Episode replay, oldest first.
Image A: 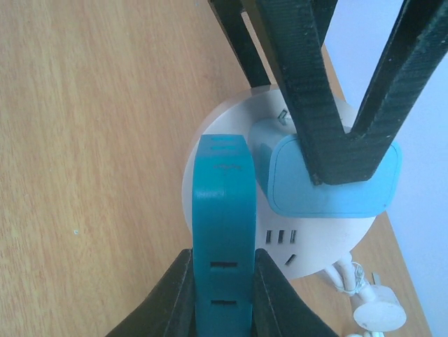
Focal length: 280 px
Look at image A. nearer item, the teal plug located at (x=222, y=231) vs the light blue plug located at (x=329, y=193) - the teal plug
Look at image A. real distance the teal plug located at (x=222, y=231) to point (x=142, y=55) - 274mm
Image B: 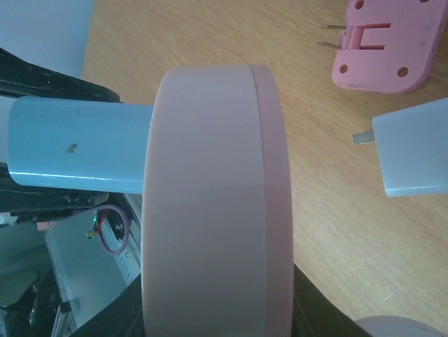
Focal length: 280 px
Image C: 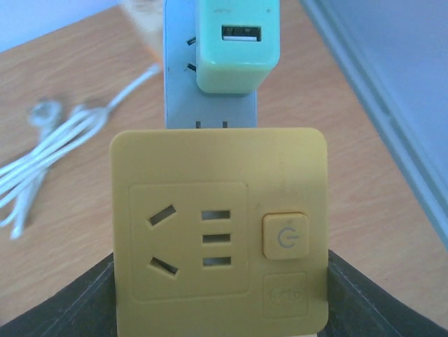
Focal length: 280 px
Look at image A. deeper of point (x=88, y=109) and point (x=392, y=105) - point (x=88, y=109)
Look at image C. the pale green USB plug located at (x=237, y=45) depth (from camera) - 82mm
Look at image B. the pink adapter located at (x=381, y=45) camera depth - 167mm
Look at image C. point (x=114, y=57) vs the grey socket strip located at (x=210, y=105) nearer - the grey socket strip located at (x=210, y=105)
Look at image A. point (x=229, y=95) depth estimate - 351mm
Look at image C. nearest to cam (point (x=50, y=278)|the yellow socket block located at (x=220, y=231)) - the yellow socket block located at (x=220, y=231)
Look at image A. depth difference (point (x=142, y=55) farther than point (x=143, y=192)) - 42mm
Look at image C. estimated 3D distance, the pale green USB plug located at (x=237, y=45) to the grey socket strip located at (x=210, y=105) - 29mm
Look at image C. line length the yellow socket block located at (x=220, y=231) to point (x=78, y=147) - 318mm
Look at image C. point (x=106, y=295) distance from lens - 70mm
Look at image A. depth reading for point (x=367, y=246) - 435mm
